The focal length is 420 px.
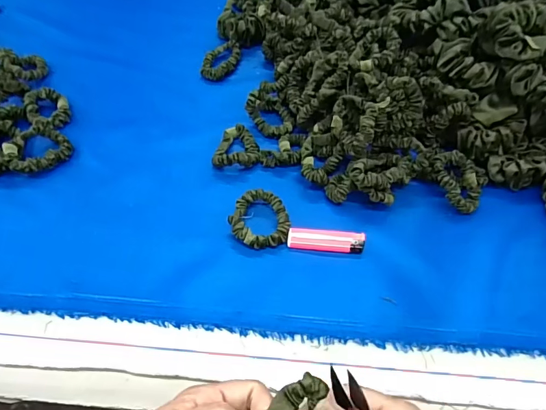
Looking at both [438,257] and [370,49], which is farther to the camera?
[370,49]

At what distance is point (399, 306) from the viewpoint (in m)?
0.401

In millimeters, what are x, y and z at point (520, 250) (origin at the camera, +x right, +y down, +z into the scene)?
(270, 50, 452)

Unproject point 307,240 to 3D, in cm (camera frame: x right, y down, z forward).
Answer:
(3.6, 3.7, 44.2)

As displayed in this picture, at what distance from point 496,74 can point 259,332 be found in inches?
16.23

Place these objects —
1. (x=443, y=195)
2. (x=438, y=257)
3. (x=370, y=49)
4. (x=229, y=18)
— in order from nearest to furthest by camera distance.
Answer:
1. (x=438, y=257)
2. (x=443, y=195)
3. (x=370, y=49)
4. (x=229, y=18)

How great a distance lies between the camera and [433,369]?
0.364m

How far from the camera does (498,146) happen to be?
0.492m

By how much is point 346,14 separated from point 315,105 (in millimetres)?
170

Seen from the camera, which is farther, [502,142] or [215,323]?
[502,142]

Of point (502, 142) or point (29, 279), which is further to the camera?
point (502, 142)

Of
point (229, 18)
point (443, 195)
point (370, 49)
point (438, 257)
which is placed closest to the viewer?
point (438, 257)

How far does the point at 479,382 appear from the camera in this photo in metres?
0.358

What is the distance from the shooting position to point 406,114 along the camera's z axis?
47.9 centimetres

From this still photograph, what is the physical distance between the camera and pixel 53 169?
1.648 ft

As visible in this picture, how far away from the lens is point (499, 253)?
45.2cm

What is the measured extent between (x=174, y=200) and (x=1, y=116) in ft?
0.835

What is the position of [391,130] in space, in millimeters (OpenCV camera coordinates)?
(140, -87, 490)

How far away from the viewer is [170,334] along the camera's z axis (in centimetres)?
37.9

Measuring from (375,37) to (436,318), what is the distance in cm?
35.2

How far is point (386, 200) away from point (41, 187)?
0.399 metres

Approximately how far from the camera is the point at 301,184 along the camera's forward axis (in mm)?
508

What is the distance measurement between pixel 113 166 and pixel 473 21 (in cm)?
48.4
